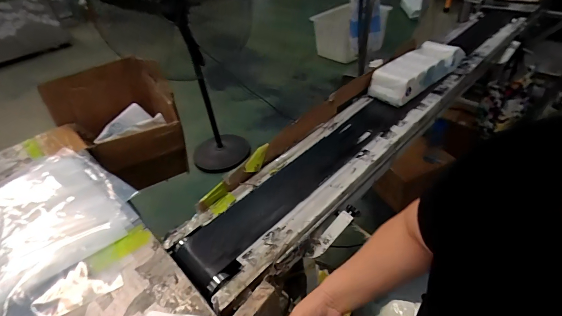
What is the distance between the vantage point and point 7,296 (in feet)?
2.134

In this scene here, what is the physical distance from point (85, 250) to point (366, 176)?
717 millimetres

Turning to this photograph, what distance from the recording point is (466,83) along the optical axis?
1246 millimetres

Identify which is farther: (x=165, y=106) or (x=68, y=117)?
(x=165, y=106)

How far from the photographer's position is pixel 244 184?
2.840 ft

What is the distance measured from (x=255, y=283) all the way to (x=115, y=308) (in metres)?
0.285

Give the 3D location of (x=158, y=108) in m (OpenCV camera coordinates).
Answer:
(-0.550, -0.224, 1.417)

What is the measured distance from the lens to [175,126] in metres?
1.259

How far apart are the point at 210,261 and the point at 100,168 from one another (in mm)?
523

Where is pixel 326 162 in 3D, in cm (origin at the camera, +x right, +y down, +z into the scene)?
(13.2, 1.2, 92.0)

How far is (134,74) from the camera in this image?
1.250 meters

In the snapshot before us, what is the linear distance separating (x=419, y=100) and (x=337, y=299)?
0.852 m

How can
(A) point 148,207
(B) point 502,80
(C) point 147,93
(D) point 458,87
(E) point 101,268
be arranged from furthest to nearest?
1. (A) point 148,207
2. (B) point 502,80
3. (C) point 147,93
4. (D) point 458,87
5. (E) point 101,268

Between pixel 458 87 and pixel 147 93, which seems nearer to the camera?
pixel 458 87

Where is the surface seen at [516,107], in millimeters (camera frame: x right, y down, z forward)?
(1178, -254, 1577)

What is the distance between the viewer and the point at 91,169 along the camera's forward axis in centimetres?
97.8

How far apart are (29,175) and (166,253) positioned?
0.584m

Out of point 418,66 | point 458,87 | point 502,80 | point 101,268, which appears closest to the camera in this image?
point 101,268

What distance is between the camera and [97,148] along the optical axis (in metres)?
1.117

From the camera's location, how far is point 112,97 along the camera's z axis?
1297 millimetres

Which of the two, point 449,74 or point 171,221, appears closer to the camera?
point 449,74

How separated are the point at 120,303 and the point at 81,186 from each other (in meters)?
0.439

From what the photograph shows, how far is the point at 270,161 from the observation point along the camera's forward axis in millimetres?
947
